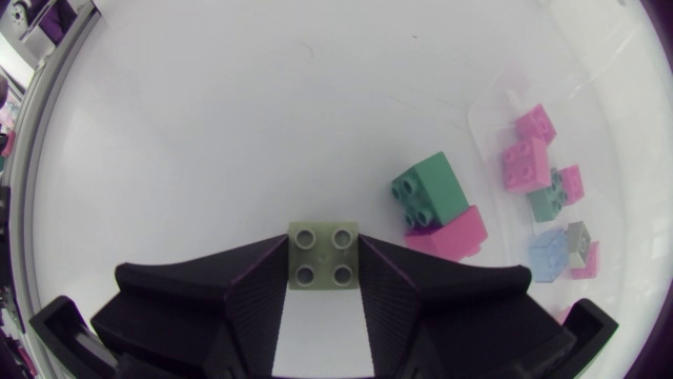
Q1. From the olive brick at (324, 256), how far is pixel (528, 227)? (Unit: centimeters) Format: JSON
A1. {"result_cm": 16.0}

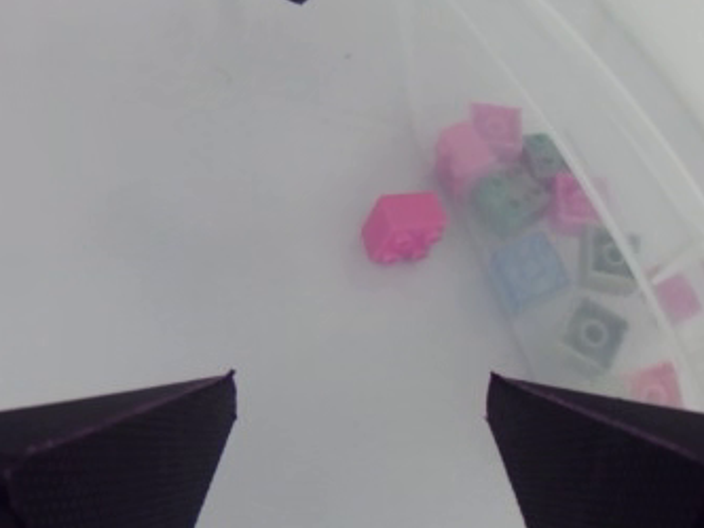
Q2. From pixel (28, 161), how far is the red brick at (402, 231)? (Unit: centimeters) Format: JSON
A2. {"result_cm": 20.3}

